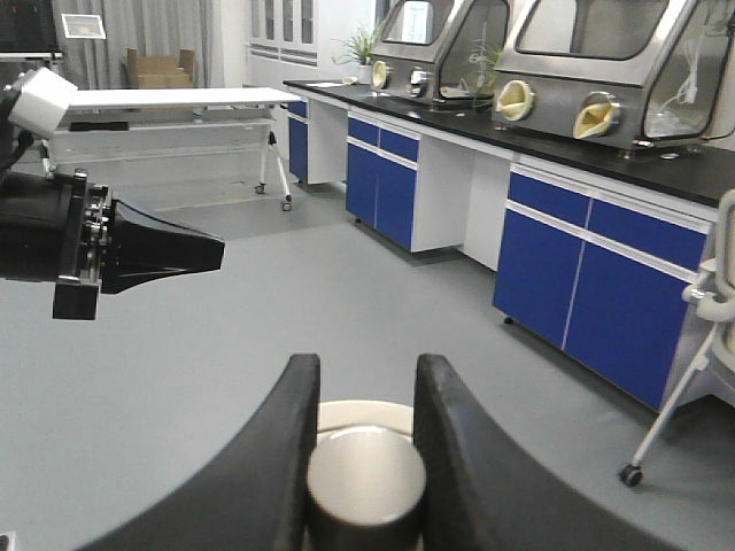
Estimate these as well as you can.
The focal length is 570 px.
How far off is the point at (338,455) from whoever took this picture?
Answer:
9.6 cm
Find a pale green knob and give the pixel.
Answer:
I can't answer that: there isn't a pale green knob in the photo.
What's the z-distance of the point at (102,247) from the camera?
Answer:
32.4 cm
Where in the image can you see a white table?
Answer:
(173,103)
